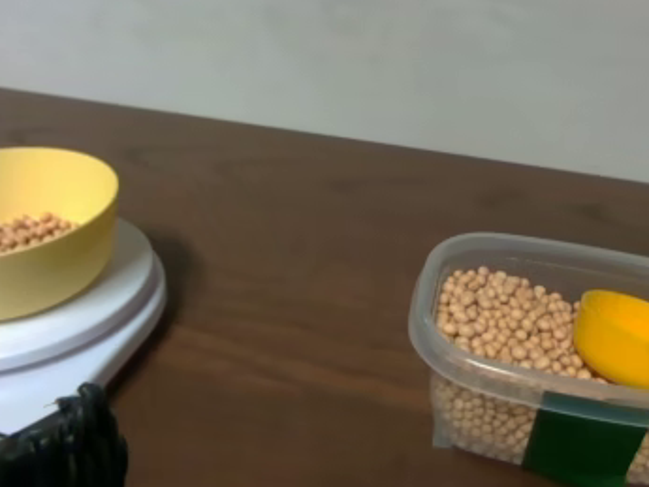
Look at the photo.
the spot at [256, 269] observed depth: 17.1 in.
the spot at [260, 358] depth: 14.2 in.
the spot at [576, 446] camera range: 10.1 in.
